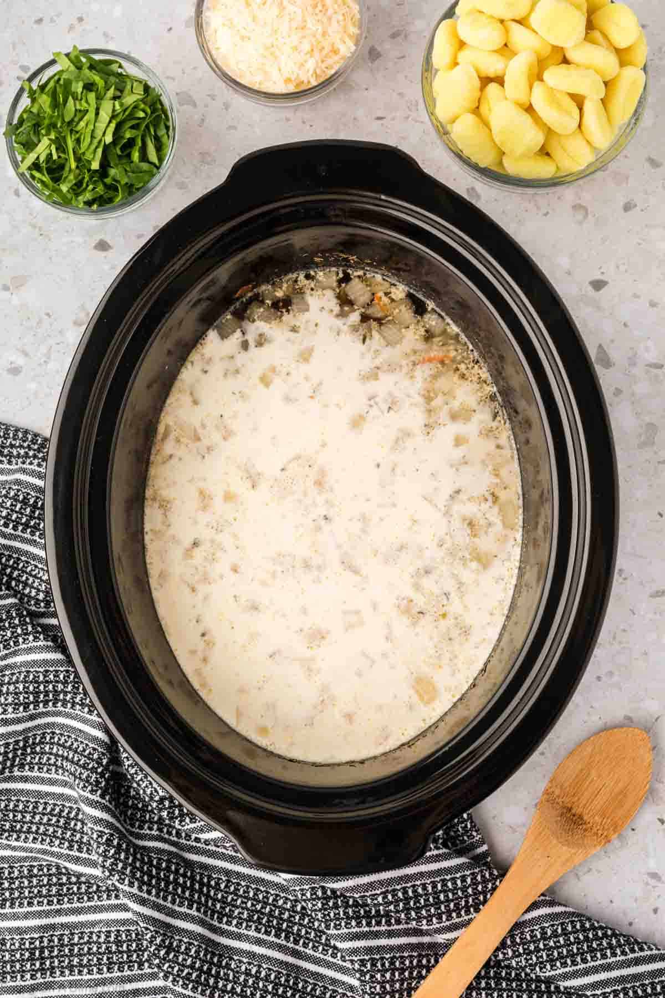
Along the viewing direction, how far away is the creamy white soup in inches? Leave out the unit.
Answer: 27.8
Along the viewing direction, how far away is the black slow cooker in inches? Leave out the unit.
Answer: 26.8
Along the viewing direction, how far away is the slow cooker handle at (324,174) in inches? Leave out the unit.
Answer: 25.5
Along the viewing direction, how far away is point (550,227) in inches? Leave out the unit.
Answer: 27.9
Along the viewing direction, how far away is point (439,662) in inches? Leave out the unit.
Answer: 27.8
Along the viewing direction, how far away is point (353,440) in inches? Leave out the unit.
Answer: 27.8
